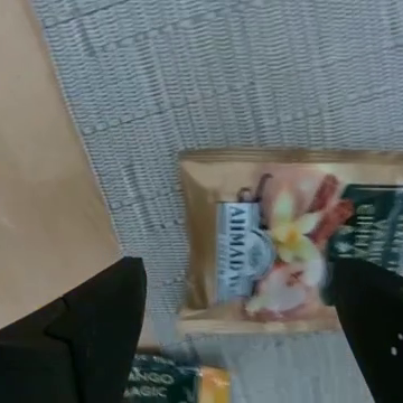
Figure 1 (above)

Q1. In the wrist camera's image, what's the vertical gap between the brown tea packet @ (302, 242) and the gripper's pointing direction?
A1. 4mm up.

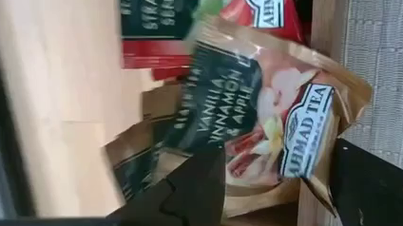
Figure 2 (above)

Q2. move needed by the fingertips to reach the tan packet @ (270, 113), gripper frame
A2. 1mm left, then 10mm up, then 6mm forward.

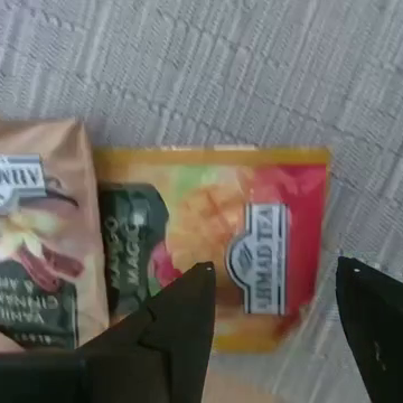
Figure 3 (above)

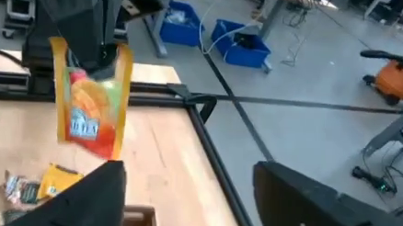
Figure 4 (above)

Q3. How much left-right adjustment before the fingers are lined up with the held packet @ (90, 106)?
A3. 57mm left.

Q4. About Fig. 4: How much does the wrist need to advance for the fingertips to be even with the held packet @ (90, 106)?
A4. 91mm.

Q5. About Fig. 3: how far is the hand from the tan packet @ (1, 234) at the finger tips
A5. 84mm.

